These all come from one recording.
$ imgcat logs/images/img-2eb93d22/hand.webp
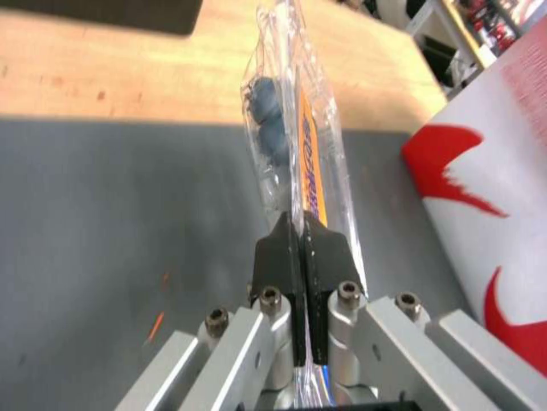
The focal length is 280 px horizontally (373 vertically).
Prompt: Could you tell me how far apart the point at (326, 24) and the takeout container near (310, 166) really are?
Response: 41.3 centimeters

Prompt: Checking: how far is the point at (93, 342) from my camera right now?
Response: 16.3 centimeters

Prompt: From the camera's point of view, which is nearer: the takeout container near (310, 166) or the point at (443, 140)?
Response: the takeout container near (310, 166)

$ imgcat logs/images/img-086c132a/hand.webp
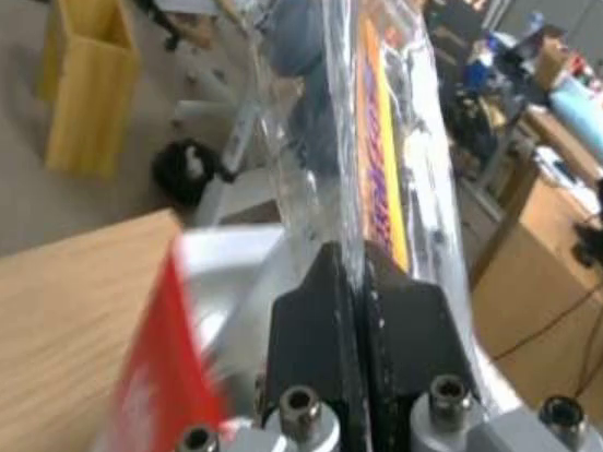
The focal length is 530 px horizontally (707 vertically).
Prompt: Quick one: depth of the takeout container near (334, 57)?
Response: 13.7 centimeters

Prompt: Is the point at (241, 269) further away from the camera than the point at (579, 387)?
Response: no

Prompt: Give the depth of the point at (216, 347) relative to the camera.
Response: 45.0 centimeters

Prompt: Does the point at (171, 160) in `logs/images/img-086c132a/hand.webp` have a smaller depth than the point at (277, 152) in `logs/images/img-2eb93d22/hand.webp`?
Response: no

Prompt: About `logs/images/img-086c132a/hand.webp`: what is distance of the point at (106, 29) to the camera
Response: 201.0 centimeters

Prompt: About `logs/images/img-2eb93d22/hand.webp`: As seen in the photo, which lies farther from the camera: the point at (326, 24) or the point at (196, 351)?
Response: the point at (326, 24)

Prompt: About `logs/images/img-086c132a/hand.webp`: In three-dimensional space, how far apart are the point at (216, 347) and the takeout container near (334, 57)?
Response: 34.1 centimeters

